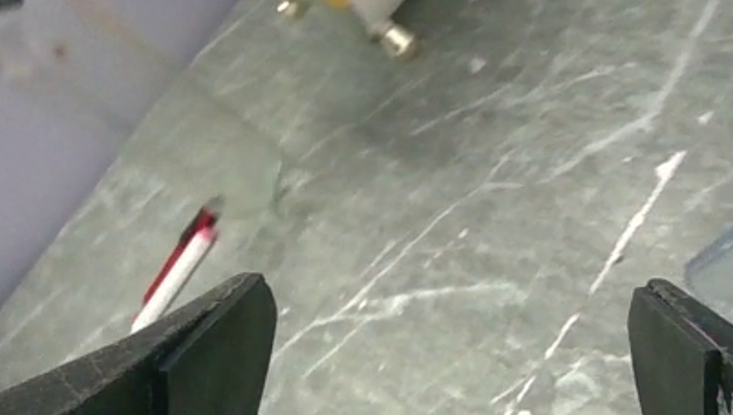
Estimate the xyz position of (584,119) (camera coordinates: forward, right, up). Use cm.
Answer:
(49.2, 13.9, 5.6)

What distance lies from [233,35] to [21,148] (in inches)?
8.48

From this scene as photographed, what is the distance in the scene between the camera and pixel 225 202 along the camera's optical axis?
0.67m

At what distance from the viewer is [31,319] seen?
2.467 ft

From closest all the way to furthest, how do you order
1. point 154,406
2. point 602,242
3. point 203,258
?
point 154,406, point 602,242, point 203,258

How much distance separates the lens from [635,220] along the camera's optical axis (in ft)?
1.44

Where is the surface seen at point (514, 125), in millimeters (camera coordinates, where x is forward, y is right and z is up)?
(525, 100, 55)

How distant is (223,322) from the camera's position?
12.6 centimetres

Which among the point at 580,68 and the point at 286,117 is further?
the point at 286,117

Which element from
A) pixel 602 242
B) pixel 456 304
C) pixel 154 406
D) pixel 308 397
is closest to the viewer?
pixel 154 406

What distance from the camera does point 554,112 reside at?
0.51 meters

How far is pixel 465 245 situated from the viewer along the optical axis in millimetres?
504

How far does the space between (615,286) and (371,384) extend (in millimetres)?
164

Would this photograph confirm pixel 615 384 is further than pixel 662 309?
Yes

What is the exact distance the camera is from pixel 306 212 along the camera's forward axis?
1.984 feet

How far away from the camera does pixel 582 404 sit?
1.346ft

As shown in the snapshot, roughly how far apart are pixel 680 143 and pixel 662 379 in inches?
14.20

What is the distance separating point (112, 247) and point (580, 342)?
45.4 centimetres

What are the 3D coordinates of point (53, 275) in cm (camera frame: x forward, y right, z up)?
(76.5, -27.8, -6.1)

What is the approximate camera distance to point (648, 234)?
43.1 cm

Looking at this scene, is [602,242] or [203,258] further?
[203,258]

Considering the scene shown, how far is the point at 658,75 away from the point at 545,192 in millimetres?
102

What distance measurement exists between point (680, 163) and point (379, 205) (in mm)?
214
